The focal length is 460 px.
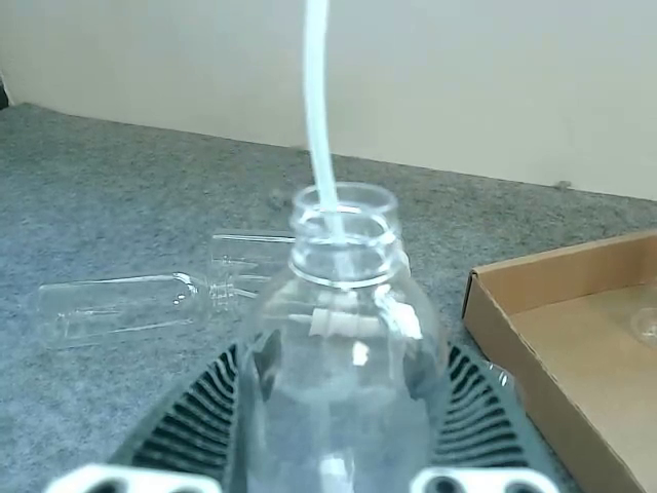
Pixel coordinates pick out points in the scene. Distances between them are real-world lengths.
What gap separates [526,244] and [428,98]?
170 millimetres

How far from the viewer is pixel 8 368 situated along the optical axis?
0.890 ft

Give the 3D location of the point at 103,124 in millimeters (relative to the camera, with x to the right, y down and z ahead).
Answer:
(-307, -158, 601)

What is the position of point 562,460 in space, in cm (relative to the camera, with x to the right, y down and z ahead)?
(10.2, 9.8, 21.4)

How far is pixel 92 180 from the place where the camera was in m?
0.47

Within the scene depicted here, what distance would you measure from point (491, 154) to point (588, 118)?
0.09 metres

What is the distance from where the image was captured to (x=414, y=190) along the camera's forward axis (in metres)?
0.43

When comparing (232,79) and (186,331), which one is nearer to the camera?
(186,331)

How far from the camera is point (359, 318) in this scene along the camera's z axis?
0.09 meters

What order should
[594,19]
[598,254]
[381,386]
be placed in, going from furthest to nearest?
[594,19] > [598,254] > [381,386]

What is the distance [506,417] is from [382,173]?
0.40 meters

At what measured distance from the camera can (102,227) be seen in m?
0.40

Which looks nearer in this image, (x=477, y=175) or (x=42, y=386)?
(x=42, y=386)

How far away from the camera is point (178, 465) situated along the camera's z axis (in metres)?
0.08

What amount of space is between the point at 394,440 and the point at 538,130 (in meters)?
0.39

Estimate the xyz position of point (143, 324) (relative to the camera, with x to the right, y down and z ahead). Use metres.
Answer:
(-0.127, 0.050, 0.299)

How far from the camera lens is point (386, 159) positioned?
0.49 metres

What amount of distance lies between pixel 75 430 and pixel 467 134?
1.267ft

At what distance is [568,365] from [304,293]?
222 mm

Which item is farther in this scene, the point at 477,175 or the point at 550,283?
the point at 477,175

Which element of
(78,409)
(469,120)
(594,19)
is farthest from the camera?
(469,120)

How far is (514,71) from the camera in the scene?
39.8 centimetres

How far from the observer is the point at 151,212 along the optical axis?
0.42 m
